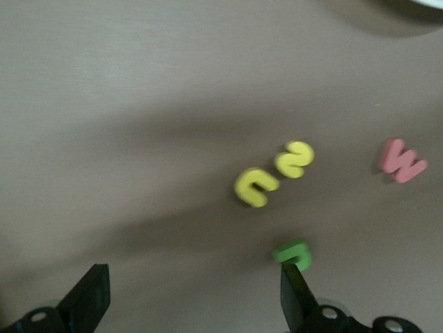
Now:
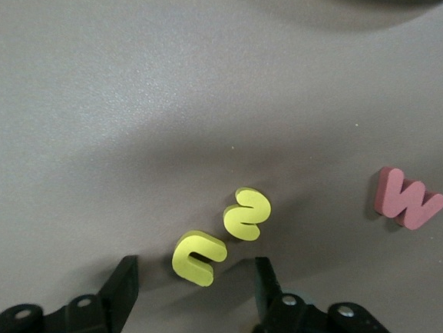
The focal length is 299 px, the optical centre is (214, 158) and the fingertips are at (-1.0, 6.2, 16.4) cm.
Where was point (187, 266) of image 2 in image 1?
[246, 192]
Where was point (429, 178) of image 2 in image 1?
[419, 148]
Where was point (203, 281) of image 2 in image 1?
[259, 203]
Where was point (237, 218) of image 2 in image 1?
[287, 161]
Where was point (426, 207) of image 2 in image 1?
[413, 168]
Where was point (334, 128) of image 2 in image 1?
[361, 106]
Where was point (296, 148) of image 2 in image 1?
[334, 116]
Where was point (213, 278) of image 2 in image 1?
[266, 201]
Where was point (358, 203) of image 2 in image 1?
[368, 161]
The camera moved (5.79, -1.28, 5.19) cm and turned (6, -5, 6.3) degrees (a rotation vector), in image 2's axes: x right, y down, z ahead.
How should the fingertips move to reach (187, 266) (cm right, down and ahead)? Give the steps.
In image 1: (246, 192)
Lens distortion: small
Without the rotation = (246, 192) rotated by (-6, 5, -6.3) degrees = (279, 220)
Shift in x = 279 - 187 = 92 px
Pixels from centre = 279 - 214 = 65 px
Depth = (focal length × move right - pixels from centre × move ahead) / shift = (299 × 5.79 - 65 × 5.19) / 92 = (1731.21 - 337.35) / 92 = 1393.86 / 92 = 15.2 cm
Right of the camera = (x - centre x) × depth / focal length = (187 - 214) × 15.2 / 299 = -1.4 cm
Down from the camera = (y - centre y) × depth / focal length = (266 - 158) × 15.2 / 299 = 5.5 cm
From the fingertips = (right, down, depth) - fingertips = (-1.4, 5.5, 15.2) - (-1.0, 6.2, 16.4) = (-0.4, -0.7, -1.2) cm
Between the fingers? yes
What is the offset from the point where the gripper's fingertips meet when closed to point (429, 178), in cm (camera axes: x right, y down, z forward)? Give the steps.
In image 1: (419, 148)
Lens distortion: small
Without the rotation = (419, 148) rotated by (-6, 5, -6.3) degrees = (459, 154)
Shift in x = 459 - 429 = 30 px
Pixels from centre = 459 - 214 = 245 px
Depth = (focal length × move right - pixels from centre × move ahead) / shift = (299 × 5.79 - 245 × 5.19) / 30 = (1731.21 - 1271.55) / 30 = 459.66 / 30 = 15.3 cm
Right of the camera ≈ 11.2 cm
Down from the camera ≈ 1.0 cm
From the fingertips = (right, down, depth) - fingertips = (11.2, 1.0, 15.3) - (-1.0, 6.2, 16.4) = (12.2, -5.2, -1.1) cm
Between the fingers? no
